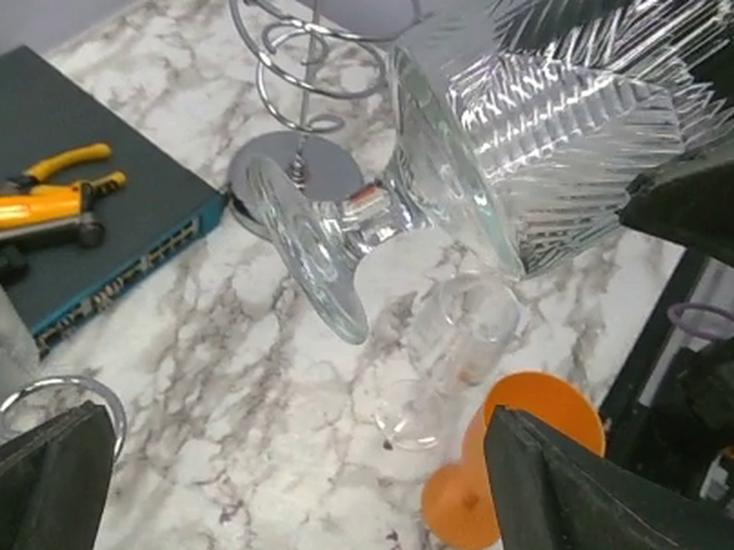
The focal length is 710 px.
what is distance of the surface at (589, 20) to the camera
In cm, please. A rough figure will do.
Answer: 15
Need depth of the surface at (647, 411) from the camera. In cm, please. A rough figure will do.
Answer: 69
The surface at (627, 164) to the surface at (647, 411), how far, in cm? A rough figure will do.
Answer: 60
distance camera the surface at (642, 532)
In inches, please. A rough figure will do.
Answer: 3
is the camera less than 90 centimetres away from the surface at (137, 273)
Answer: yep
